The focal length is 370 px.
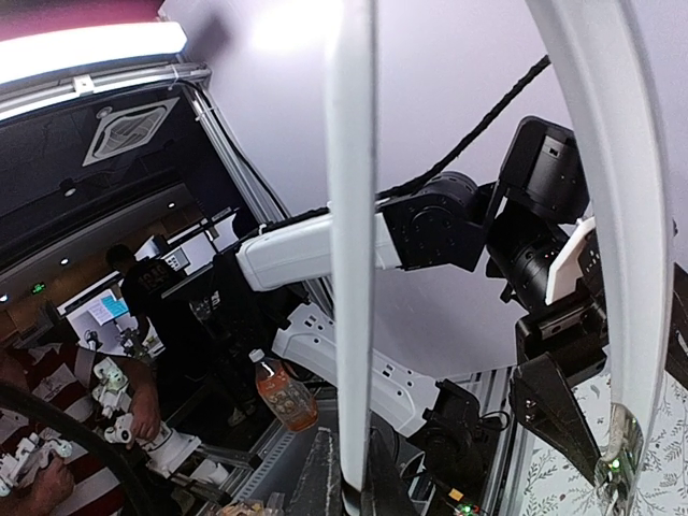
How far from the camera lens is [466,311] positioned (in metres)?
0.579

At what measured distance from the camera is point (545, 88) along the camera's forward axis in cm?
37.1

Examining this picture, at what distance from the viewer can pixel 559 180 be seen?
212 millimetres

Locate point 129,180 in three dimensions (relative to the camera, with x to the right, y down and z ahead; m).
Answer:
(-2.962, -1.038, 4.371)

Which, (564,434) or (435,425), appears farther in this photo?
(435,425)

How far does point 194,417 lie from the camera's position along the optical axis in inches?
109.04

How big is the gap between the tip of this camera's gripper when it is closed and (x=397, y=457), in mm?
519

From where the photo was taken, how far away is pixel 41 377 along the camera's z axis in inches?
26.22

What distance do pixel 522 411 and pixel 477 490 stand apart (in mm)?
309

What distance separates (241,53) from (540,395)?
0.629m

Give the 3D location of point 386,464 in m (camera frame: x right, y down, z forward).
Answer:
(0.009, 0.046, 0.072)

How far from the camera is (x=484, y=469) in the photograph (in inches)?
15.99

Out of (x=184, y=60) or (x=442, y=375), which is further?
(x=442, y=375)

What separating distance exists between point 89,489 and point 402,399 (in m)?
0.843

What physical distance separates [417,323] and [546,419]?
1.558 ft

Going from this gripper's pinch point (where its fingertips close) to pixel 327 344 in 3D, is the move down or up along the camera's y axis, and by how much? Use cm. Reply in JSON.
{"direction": "down", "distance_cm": 4.5}

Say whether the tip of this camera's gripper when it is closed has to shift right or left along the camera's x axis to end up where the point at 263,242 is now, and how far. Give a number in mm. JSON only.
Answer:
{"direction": "left", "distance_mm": 81}

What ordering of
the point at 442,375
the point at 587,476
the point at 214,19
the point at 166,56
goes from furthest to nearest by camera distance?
the point at 442,375 > the point at 214,19 > the point at 166,56 > the point at 587,476

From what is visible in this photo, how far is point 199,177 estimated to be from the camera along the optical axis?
2.425ft

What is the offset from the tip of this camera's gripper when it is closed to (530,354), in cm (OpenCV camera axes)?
(10.4, 0.4, 9.2)

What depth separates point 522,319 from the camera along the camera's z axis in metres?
0.187

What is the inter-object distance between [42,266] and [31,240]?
1.263 ft

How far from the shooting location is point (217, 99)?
2.001 feet

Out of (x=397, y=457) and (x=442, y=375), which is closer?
(x=397, y=457)

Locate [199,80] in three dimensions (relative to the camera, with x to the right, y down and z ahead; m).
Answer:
(-0.268, -0.322, 0.585)

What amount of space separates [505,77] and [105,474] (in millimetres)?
1141

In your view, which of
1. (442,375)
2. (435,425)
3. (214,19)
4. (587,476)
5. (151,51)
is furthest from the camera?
(442,375)
